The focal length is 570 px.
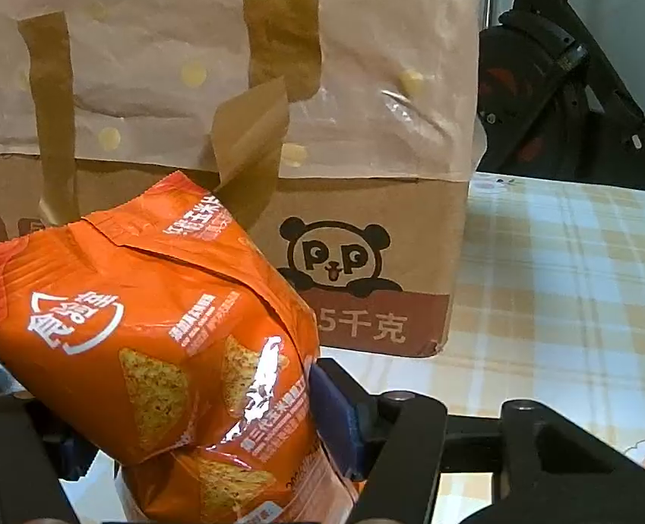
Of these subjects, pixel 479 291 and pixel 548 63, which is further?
pixel 548 63

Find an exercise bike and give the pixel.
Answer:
[537, 74]

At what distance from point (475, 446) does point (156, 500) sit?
60 mm

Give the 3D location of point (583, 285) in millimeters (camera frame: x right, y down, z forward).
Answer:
(157, 15, 314)

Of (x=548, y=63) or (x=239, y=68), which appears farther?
(x=548, y=63)

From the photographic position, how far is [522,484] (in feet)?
0.227

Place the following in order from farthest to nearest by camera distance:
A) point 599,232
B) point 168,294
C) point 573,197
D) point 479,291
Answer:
point 573,197 → point 599,232 → point 479,291 → point 168,294

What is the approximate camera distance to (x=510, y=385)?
0.790 feet

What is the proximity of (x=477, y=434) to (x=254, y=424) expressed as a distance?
0.138 ft

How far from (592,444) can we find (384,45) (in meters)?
0.158

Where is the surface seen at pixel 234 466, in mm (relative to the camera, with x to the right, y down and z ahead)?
(-16, 39, 102)

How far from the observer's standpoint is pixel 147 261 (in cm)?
10.3

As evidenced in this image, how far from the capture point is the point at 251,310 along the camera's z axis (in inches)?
4.30

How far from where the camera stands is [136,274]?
0.099m

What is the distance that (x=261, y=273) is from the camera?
0.386ft

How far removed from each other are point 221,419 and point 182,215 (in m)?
0.043

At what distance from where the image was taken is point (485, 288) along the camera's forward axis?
31.4 cm

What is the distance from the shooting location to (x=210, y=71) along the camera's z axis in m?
0.213
